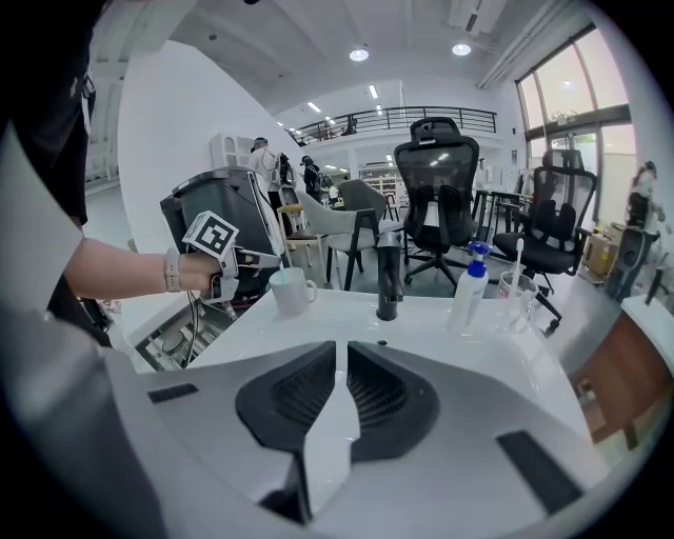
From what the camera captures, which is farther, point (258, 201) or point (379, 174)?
point (379, 174)

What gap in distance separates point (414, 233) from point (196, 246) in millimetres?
1133

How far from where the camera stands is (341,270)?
1595mm

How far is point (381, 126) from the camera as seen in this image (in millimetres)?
4319

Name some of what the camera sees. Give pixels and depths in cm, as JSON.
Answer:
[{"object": "mug", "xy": [288, 292], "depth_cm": 33.0}]

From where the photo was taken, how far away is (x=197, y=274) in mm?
233

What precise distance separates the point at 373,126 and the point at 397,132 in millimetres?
965

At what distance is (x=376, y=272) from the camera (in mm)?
1469

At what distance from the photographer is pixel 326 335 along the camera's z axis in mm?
298

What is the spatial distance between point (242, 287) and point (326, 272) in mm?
696

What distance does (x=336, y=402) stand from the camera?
0.184 m

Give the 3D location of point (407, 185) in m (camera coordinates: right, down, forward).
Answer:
(0.456, -0.551, 0.974)

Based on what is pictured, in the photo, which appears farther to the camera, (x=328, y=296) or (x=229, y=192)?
(x=229, y=192)

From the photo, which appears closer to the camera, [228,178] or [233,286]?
[233,286]

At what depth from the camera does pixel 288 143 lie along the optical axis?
315.3cm

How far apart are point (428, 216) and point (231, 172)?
1.328 meters

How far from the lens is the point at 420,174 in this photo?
2.786ft

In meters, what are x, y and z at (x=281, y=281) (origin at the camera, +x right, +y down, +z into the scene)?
(-0.127, 0.034, 0.329)
